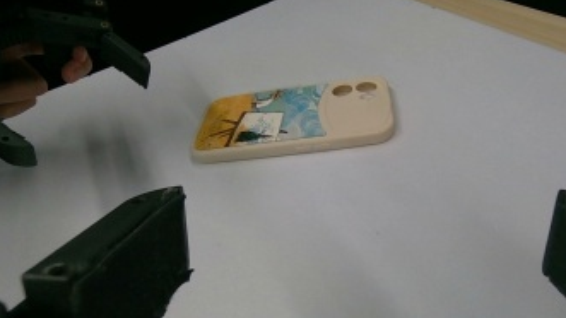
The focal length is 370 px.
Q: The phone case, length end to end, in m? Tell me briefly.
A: Around 0.17 m, longest side.
